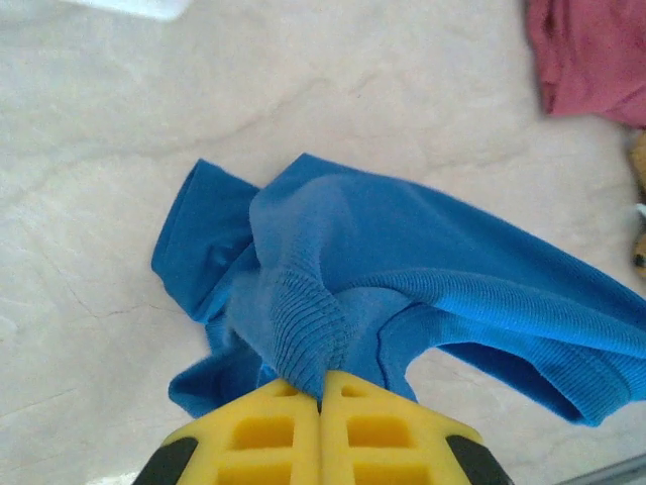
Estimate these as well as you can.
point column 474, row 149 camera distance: 44.0 cm
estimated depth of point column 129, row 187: 30.3 cm
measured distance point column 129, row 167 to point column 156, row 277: 8.7 cm
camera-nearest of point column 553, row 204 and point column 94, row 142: point column 94, row 142
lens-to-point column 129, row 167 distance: 30.4 cm
